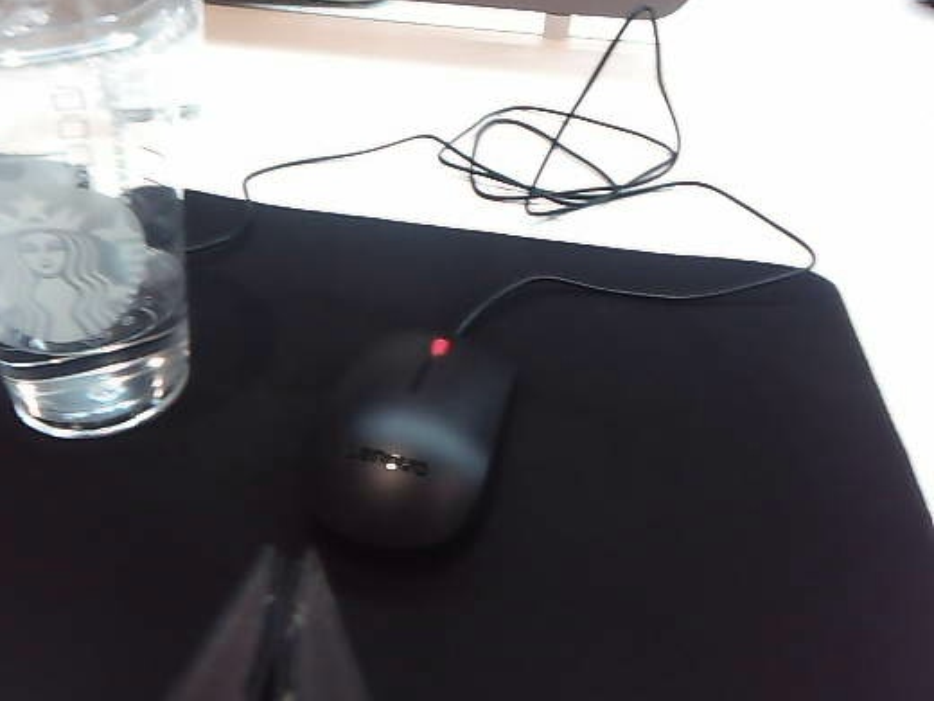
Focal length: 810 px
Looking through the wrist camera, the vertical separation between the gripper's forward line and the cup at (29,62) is 0.7 inches up.
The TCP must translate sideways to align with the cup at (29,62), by 3.2 inches to the left.
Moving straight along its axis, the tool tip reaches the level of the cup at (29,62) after 5.6 inches.
